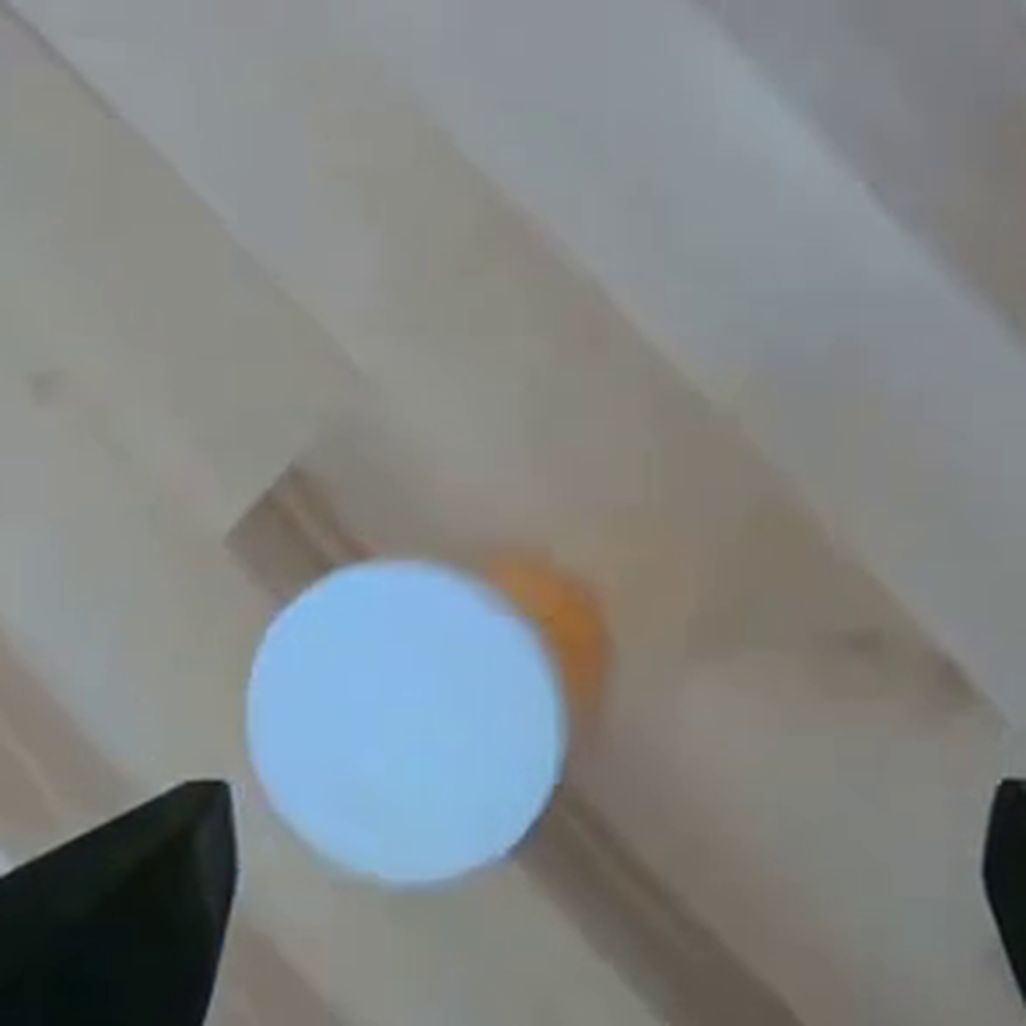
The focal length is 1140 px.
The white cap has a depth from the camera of 6.2 in.
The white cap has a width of 1.8 in.
